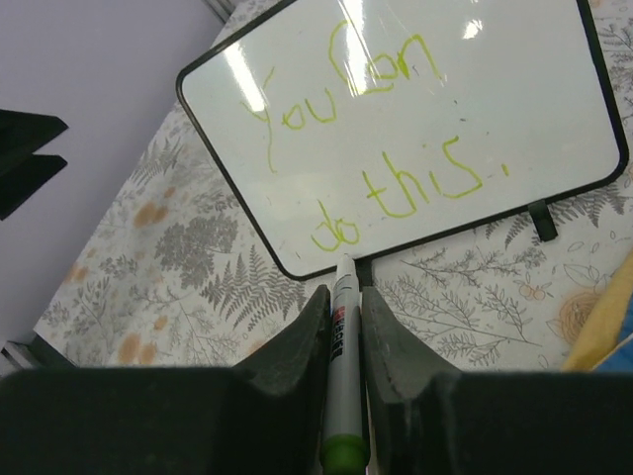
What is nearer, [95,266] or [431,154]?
[431,154]

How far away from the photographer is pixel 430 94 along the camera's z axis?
297mm

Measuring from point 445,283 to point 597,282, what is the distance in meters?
0.112

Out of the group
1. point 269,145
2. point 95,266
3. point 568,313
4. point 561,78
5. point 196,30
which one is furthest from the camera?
point 196,30

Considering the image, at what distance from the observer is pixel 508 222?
34.4 cm

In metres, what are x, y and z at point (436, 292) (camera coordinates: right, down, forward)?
(0.101, 0.046, 0.352)

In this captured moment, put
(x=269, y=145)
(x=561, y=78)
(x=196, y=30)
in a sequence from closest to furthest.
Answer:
(x=561, y=78), (x=269, y=145), (x=196, y=30)

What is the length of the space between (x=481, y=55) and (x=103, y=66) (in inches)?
27.30

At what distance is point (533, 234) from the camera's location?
32.8 centimetres

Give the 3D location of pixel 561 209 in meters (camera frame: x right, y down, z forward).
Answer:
(0.194, -0.022, 0.323)

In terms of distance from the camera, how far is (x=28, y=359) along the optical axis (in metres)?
0.672

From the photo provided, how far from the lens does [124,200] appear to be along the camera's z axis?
739mm

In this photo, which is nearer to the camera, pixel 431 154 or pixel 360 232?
pixel 431 154

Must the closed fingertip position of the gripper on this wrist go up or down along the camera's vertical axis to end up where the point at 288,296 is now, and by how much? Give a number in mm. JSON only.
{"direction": "down", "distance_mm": 40}

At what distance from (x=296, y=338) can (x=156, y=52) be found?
859mm

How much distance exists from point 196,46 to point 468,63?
28.75 inches

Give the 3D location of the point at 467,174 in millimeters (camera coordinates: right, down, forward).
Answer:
(113, -47, 312)

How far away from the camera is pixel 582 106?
265 millimetres

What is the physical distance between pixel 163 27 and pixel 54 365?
1.996 ft

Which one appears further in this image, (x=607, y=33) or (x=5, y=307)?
(x=5, y=307)

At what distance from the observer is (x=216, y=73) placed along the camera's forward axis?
1.153 ft

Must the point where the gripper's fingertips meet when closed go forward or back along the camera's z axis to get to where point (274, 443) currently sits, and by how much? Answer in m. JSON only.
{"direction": "back", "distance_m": 0.095}

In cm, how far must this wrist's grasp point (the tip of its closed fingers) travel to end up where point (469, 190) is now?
20.6

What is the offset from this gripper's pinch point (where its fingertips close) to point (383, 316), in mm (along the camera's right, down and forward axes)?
(6, 1, -38)

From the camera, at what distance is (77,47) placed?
2.379 feet

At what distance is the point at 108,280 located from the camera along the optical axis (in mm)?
647

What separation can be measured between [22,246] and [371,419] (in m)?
0.786
